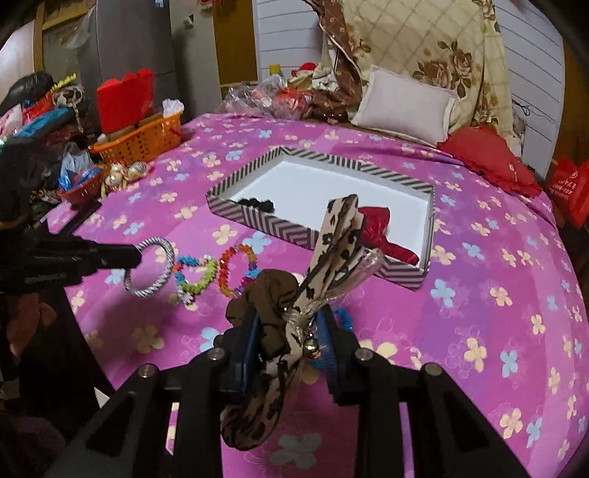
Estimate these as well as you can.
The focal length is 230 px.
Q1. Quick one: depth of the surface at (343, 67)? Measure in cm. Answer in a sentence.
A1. In camera coordinates, the surface at (343, 67) has a depth of 82.4 centimetres.

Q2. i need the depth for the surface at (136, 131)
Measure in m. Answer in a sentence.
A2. In camera coordinates, the surface at (136, 131) has a depth of 0.499 metres.

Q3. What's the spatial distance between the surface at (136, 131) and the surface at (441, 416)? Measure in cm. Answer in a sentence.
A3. The direct distance between the surface at (136, 131) and the surface at (441, 416) works out to 76.2 centimetres.

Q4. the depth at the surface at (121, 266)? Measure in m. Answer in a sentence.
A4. The z-distance from the camera to the surface at (121, 266) is 0.156 metres.

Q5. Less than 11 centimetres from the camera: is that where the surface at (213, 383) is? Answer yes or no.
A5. Yes.

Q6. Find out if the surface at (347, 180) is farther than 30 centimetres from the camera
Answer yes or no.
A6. Yes.

